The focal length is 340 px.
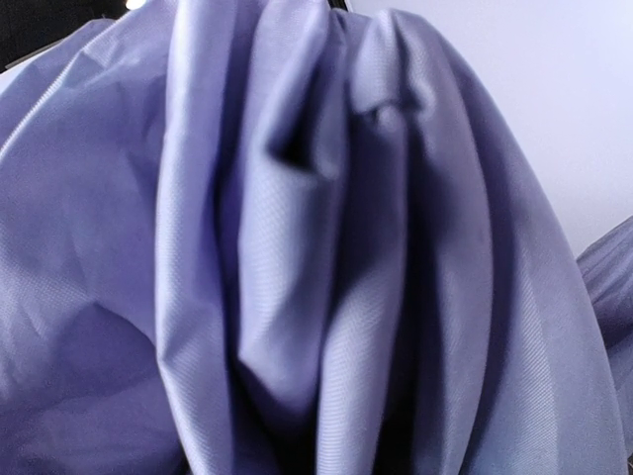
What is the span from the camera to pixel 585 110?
36.6cm

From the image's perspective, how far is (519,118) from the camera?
0.487 metres

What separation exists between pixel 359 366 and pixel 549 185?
606 millimetres

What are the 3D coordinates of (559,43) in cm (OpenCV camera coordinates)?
(37.8, -29.3, 35.2)

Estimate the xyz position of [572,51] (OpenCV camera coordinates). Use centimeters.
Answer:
(39.0, -27.5, 34.0)

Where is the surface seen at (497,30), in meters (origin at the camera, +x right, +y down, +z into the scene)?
(0.320, -0.351, 0.436)

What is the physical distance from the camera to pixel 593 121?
1.181 feet

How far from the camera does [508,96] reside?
19.12 inches

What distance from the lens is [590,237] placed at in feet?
1.420

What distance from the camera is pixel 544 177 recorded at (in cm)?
48.8

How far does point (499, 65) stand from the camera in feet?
1.544

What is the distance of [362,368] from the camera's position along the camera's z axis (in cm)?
5.5

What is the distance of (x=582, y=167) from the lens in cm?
41.0
